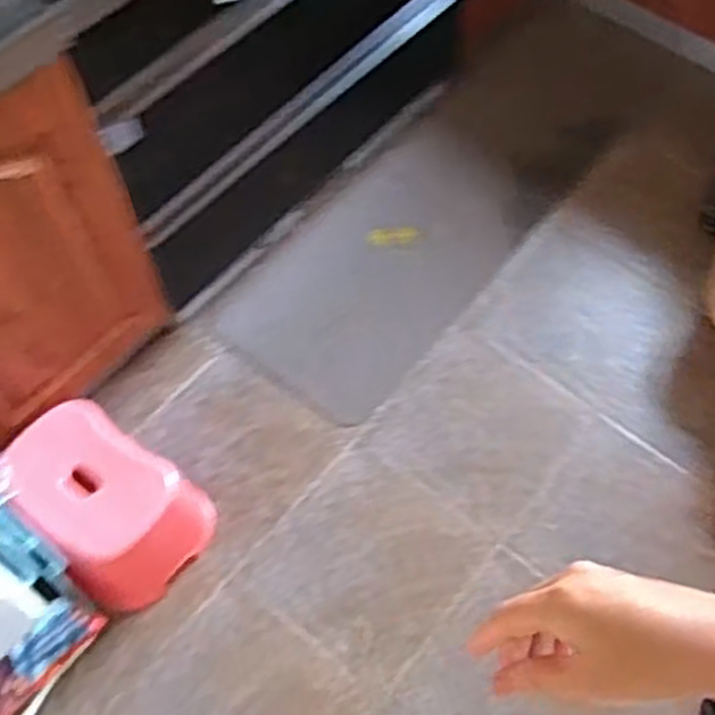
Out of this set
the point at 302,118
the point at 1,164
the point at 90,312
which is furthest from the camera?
the point at 302,118

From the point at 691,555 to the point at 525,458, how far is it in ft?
1.111

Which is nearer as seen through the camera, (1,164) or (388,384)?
(1,164)

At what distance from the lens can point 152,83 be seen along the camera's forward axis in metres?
1.293

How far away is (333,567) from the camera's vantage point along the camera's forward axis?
1.532 m

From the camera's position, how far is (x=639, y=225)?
2170 mm

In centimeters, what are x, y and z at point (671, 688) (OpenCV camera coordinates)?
(14.8, 15.5, 40.2)

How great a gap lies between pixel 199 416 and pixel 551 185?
0.946 m

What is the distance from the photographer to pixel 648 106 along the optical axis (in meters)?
2.009

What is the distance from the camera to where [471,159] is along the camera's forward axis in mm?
1904

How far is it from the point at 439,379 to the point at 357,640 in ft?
1.662

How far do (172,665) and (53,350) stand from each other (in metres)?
0.538

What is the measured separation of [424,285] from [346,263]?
166 millimetres

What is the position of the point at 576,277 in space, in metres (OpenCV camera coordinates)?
(0.455, -0.165, 1.770)

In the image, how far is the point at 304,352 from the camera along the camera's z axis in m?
1.725

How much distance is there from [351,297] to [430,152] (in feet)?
1.210

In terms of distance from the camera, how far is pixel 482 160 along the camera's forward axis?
192.2 cm

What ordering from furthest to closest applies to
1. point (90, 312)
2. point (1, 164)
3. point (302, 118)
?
point (302, 118) > point (90, 312) > point (1, 164)

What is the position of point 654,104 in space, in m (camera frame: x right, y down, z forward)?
(0.698, -0.595, 1.991)

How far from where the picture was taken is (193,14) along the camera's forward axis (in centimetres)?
127.7

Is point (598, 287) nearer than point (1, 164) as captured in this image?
No

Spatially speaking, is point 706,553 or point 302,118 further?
point 302,118

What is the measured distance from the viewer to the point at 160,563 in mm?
1480
